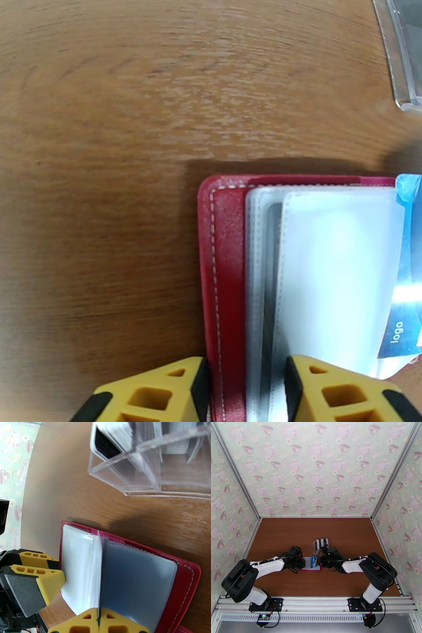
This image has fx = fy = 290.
<question>the move, not forward, that aims the claw at the wallet @ (226,277), in millimeters?</question>
<answer>9 mm to the left and 34 mm up, then it's aligned.</answer>
